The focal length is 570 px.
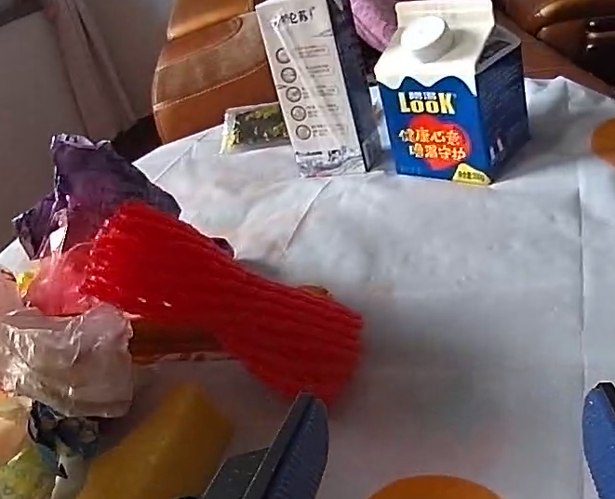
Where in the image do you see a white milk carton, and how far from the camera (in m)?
[320, 80], 0.376 m

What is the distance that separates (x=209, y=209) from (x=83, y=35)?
244.5cm

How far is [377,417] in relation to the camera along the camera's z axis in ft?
0.689

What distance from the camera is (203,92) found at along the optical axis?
1282 mm

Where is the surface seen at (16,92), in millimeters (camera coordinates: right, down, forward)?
(-1238, -626, 2101)

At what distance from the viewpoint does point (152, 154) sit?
0.539 metres

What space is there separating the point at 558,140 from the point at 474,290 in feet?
0.521

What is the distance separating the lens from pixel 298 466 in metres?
0.097

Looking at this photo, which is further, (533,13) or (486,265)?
(533,13)

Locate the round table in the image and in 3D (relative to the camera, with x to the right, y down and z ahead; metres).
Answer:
(550, 297), at (0.105, 0.021, 0.233)

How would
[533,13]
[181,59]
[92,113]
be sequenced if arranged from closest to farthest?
[181,59] < [533,13] < [92,113]

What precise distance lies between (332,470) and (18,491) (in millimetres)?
122

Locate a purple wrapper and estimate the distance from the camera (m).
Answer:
[86,197], 0.225 m

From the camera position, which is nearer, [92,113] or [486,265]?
[486,265]

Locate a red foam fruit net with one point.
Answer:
[229, 301]

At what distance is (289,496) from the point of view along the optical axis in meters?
0.091

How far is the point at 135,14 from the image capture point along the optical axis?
259.0 cm

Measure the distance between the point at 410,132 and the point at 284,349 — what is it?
20.0 centimetres

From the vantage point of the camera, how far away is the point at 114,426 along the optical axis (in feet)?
0.695

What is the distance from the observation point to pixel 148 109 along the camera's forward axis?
283.4cm

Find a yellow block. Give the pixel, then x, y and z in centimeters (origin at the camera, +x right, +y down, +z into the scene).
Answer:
(151, 466), at (-5.8, 7.4, 18.6)

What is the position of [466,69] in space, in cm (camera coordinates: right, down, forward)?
(8.7, -10.4, 30.8)
